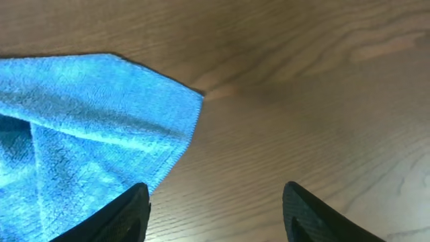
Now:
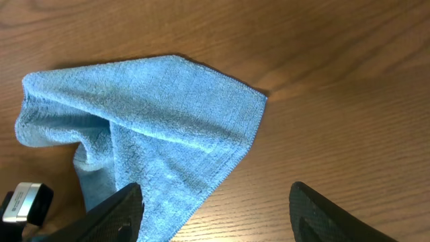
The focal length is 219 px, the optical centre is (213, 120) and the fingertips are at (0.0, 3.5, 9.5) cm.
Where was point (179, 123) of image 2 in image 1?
[116, 122]
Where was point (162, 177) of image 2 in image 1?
[97, 182]
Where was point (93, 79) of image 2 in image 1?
[5, 75]
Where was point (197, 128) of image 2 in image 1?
[136, 127]
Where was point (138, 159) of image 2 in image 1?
[68, 164]
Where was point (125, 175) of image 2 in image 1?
[51, 182]
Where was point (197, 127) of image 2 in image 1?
[136, 126]
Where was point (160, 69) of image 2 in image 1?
[93, 68]
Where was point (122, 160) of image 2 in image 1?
[48, 167]
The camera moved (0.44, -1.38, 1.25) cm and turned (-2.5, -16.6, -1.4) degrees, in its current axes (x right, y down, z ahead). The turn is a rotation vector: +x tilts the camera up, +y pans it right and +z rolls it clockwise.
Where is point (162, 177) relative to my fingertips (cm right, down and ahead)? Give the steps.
In image 1: (97, 182)
Lens distortion: small
With the camera's turn undone = (97, 182) rotated by (2.5, 16.6, 1.4) degrees = (169, 164)
Disparity in y = 164 − 177 = -13 px
Pixels from centre = 164 − 120 = 44 px
Depth = (focal length × move down − pixels from centre × move ahead) / disparity = (219 × (-1.38) − 44 × 1.25) / (-13) = (-302.22 − 55) / (-13) = -357.22 / (-13) = 27.5 cm
Right of the camera = (x − centre x) × depth / focal length = (162 − 213) × 27.5 / 219 = -6.4 cm
Down from the camera = (y − centre y) × depth / focal length = (177 − 120) × 27.5 / 219 = 7.2 cm
Offset = (right, down, depth) − fingertips = (-6.4, 7.2, 27.5) − (0.0, 3.5, 9.5) = (-6.4, 3.7, 18.0) cm
Between the fingers? no
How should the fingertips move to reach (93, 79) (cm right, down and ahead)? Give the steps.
In image 1: (5, 75)
Lens distortion: small
With the camera's turn undone = (5, 75) rotated by (2.5, 16.6, 1.4) degrees = (102, 71)
Disparity in x = 102 − 93 = 9 px, too small to triangulate
Depth ≈ 28.7 cm
Right of the camera ≈ -15.9 cm
Down from the camera ≈ -5.3 cm
Offset = (right, down, depth) − fingertips = (-15.9, -5.3, 28.7) − (0.0, 3.5, 9.5) = (-15.9, -8.8, 19.2) cm
Between the fingers? no
